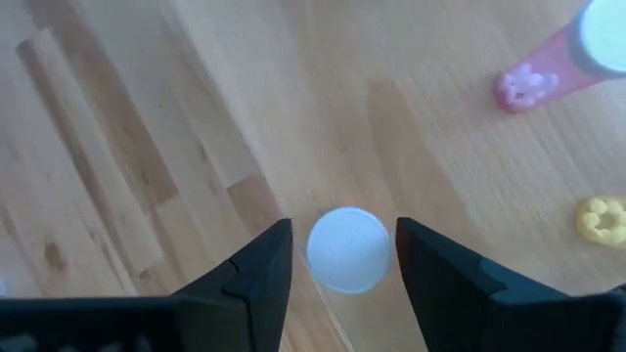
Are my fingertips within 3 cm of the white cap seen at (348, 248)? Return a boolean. true
